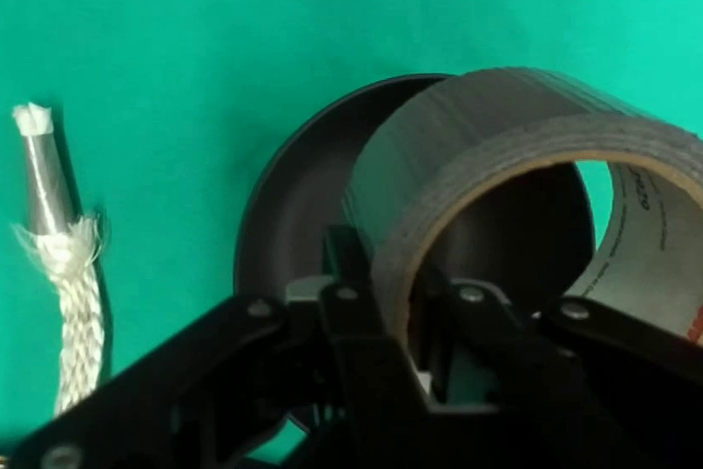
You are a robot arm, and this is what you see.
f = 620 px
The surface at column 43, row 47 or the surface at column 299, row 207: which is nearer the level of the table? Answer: It's the surface at column 43, row 47.
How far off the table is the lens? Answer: The camera is at 31.8 centimetres.
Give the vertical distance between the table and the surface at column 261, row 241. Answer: Its height is 3.2 centimetres.
